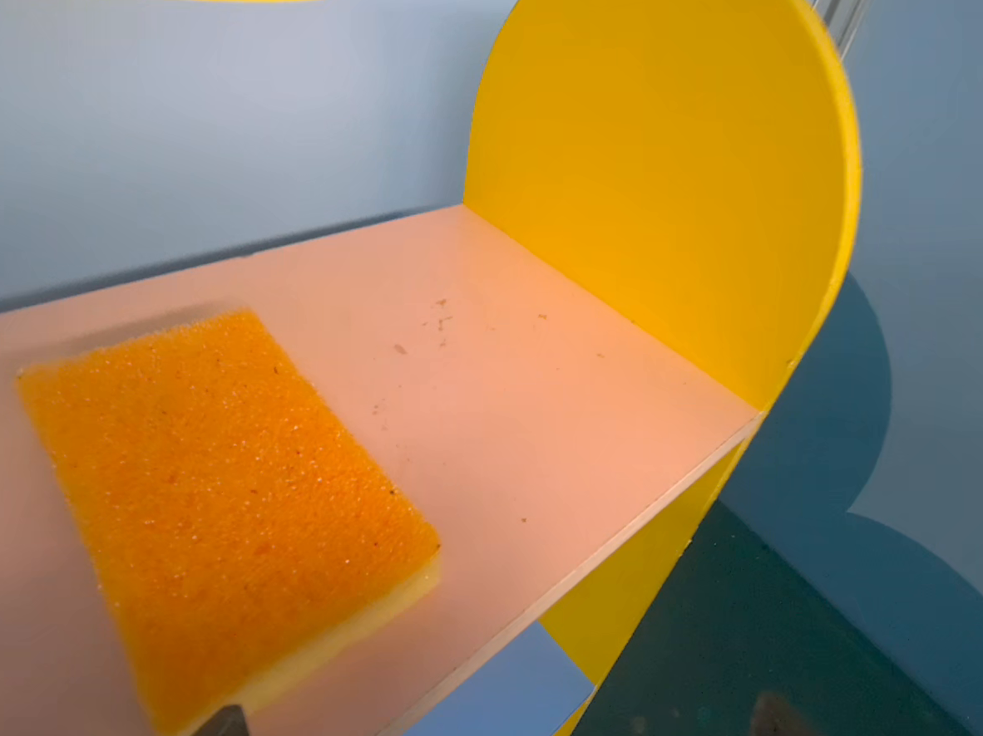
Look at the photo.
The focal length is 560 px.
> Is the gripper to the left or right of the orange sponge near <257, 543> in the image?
right
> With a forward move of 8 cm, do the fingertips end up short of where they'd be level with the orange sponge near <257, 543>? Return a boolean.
false
